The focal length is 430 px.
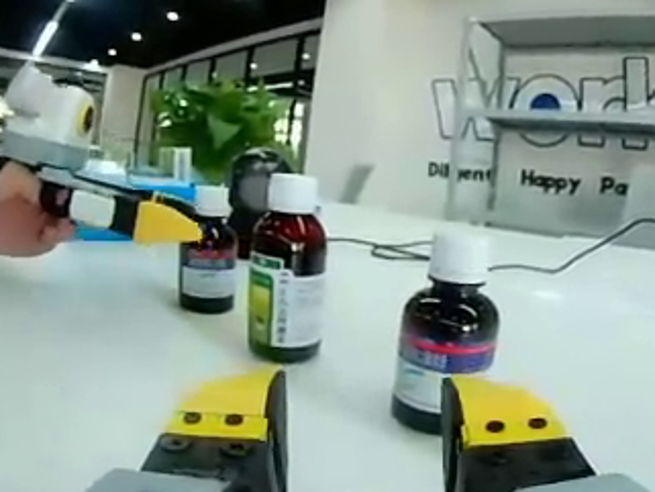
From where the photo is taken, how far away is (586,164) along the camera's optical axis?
7.336ft

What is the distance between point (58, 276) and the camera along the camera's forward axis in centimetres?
37.1

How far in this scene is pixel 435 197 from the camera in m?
3.01

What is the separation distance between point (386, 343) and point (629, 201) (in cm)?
169.0

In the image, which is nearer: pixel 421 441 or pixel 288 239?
pixel 421 441

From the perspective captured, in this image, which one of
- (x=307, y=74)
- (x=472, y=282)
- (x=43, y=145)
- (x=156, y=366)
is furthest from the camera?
(x=307, y=74)

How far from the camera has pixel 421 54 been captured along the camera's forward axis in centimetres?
295.9

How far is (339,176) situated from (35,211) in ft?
10.89

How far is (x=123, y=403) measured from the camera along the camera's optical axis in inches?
7.97

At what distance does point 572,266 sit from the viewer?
59.1 cm

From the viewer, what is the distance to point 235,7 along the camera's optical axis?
4.21 metres

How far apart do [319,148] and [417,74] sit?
1.09 metres

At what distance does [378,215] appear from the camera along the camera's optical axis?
1126 mm

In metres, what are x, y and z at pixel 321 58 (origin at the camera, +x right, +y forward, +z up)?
(-0.079, 3.584, 1.655)

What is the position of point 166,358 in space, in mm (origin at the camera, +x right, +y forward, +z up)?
(-104, 260, -75)

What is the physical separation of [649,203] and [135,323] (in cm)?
183.7

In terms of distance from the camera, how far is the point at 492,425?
8.4cm

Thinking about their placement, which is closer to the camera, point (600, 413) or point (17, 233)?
point (600, 413)

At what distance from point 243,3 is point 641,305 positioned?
4.76m

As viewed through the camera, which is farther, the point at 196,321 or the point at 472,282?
the point at 196,321

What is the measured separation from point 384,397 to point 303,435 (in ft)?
0.20

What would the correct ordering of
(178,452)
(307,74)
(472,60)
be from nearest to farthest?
(178,452) → (472,60) → (307,74)

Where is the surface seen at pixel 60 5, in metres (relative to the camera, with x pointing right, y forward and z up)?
(-3.648, 4.209, 2.887)
